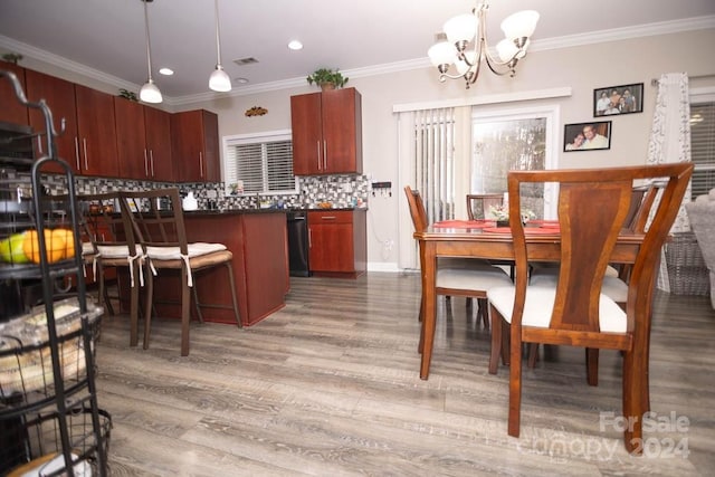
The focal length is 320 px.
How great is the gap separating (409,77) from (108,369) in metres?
4.22

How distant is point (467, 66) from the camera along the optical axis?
7.85ft

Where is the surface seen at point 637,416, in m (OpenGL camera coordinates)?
(0.98, -0.62, -1.12)

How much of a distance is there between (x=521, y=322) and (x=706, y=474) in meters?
0.70

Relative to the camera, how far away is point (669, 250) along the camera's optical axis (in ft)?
10.2

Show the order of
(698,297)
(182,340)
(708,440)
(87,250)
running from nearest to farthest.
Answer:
1. (708,440)
2. (182,340)
3. (87,250)
4. (698,297)

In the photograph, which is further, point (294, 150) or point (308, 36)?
point (294, 150)

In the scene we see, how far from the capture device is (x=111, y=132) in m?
3.98

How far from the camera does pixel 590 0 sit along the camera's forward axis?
2.90 metres

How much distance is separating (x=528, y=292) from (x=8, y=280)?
1.82m

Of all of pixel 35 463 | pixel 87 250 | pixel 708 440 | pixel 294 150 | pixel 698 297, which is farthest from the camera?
pixel 294 150

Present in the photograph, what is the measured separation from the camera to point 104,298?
2746 mm

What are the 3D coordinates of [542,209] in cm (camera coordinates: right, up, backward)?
(225, 35, -389)

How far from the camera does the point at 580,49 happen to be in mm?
3586

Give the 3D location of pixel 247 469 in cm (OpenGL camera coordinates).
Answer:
(-38, -80, -111)

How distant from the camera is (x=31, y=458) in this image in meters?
1.07

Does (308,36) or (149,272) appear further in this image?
(308,36)

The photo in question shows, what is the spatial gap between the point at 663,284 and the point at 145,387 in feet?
14.7

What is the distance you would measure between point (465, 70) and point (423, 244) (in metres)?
1.64

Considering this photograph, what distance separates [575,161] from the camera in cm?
370

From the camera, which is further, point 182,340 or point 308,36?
point 308,36

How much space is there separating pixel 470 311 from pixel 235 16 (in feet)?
11.3

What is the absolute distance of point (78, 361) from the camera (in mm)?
827
